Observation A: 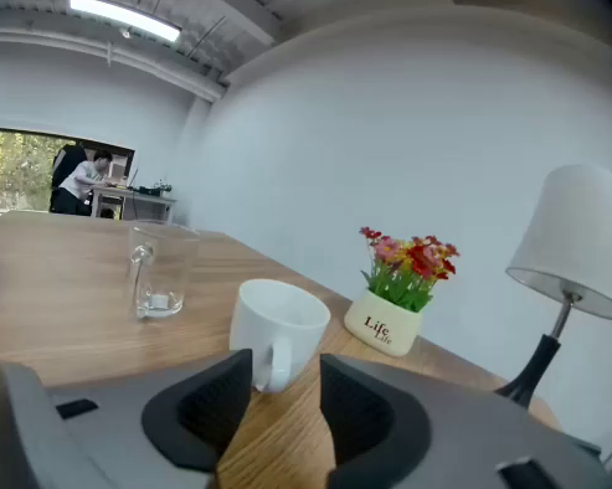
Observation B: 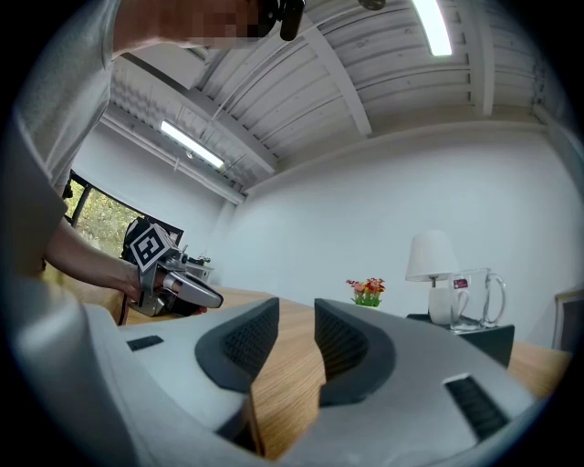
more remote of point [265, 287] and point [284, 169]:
Point [284, 169]
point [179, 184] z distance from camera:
276.5cm
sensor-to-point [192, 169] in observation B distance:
244.1cm
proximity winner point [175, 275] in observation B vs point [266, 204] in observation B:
Point [175, 275] in observation B
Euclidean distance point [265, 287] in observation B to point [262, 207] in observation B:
146.1cm
